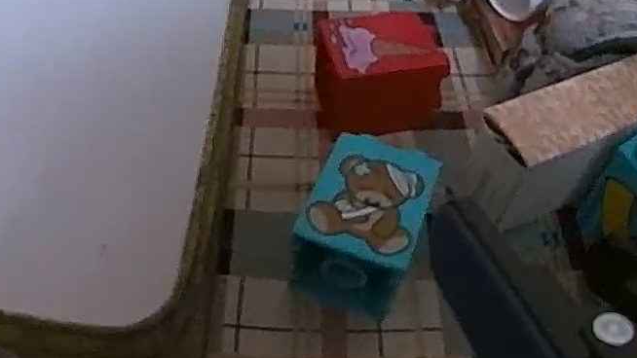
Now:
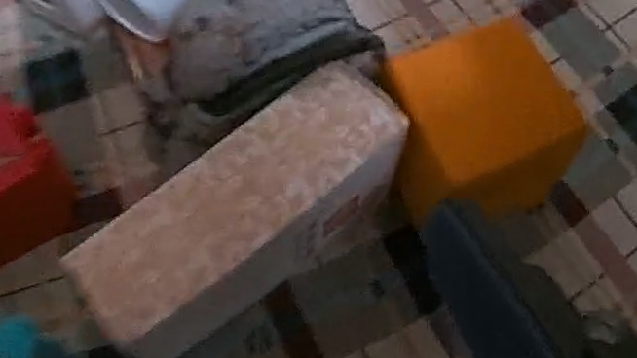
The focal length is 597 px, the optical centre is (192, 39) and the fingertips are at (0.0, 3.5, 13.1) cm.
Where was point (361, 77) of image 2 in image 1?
out of view
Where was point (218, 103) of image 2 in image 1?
[576, 55]
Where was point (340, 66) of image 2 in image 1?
out of view
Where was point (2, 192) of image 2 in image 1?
[414, 70]
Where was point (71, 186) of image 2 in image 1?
[439, 94]
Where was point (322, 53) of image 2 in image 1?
out of view
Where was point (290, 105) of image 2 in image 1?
[622, 68]
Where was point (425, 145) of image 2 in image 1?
out of view
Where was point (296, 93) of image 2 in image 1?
[625, 63]
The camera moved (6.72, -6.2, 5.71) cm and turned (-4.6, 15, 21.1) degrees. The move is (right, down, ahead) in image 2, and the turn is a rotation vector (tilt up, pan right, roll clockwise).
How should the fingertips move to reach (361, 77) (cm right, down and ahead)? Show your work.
Match in image 1: out of view, so can't triangulate
Depth ≈ 13.4 cm
Right of the camera = (x - centre x) * depth / focal length = (361 - 192) * 13.4 / 597 = 3.8 cm
Down from the camera = (y - centre y) * depth / focal length = (77 - 39) * 13.4 / 597 = 0.9 cm
Offset = (right, down, depth) - fingertips = (3.8, 0.9, 13.4) - (0.0, 3.5, 13.1) = (3.8, -2.6, 0.3) cm
Would closing now pinch that exact spot? no
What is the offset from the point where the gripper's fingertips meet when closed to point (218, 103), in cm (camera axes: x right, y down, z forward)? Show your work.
Match in image 1: (576, 55)
Lens distortion: too large to triangulate
Depth ≈ 13.9 cm
Right of the camera = (x - centre x) * depth / focal length = (218 - 192) * 13.9 / 597 = 0.6 cm
Down from the camera = (y - centre y) * depth / focal length = (103 - 39) * 13.9 / 597 = 1.5 cm
Offset = (right, down, depth) - fingertips = (0.6, 1.5, 13.9) - (0.0, 3.5, 13.1) = (0.6, -2.0, 0.8) cm
Would closing now pinch that exact spot? maybe
